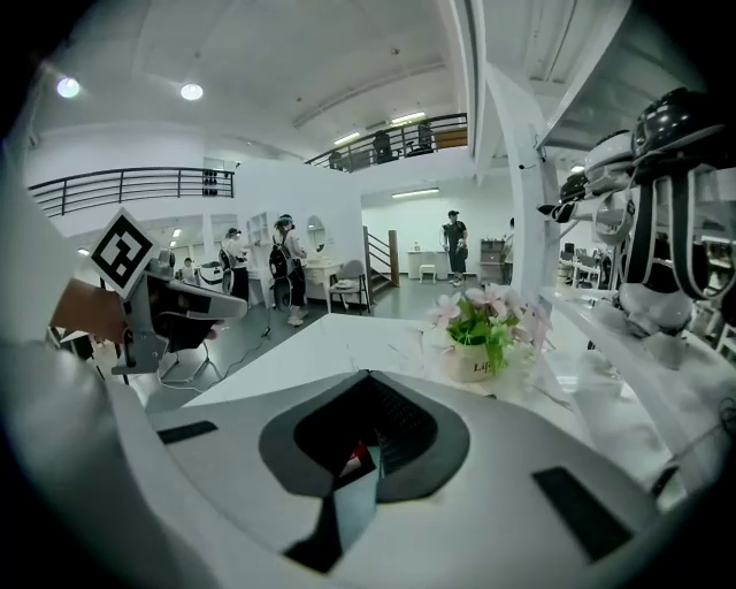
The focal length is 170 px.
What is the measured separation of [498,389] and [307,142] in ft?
26.70

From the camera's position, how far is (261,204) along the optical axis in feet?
10.54

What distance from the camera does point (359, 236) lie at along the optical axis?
252.4 centimetres

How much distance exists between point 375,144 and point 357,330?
186.49 inches

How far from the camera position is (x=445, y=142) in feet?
9.27

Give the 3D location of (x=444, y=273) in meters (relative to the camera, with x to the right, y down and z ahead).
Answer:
(1.876, -0.384, 4.257)

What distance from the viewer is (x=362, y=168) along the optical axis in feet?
12.76

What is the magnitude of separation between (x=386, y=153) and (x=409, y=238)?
2275 millimetres

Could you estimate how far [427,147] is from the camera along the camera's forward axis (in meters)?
3.12

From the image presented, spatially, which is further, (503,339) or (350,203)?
(350,203)

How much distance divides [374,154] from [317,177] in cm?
205.5

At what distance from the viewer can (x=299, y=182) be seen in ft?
8.88

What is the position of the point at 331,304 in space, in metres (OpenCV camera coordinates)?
(-0.616, 0.251, 2.667)

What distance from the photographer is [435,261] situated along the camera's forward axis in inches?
170.07

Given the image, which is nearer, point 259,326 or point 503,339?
point 503,339

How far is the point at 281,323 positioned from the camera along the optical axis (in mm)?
2513
